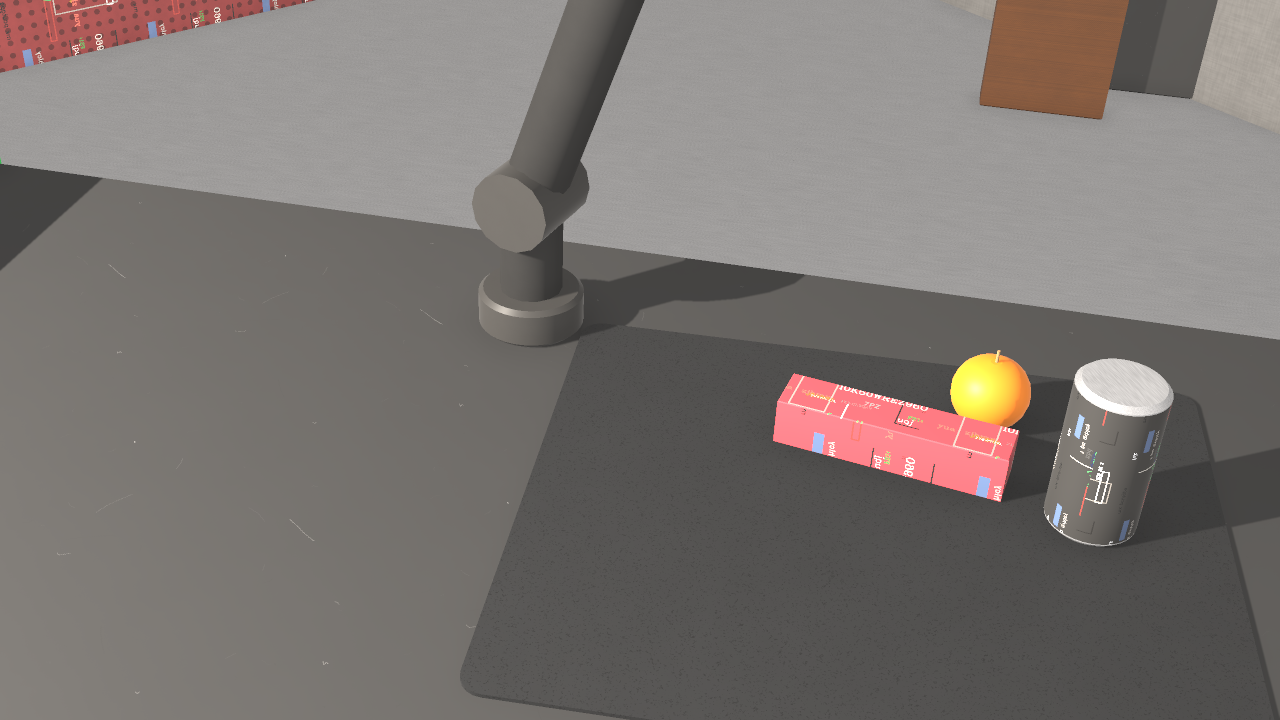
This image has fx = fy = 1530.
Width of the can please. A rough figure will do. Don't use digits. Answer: Six centimetres
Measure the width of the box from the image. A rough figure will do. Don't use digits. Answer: Five centimetres
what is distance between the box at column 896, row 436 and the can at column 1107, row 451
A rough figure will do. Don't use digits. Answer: Sixteen centimetres
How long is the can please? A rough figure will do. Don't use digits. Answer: Thirteen centimetres
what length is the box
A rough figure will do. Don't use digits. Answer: Eighteen centimetres
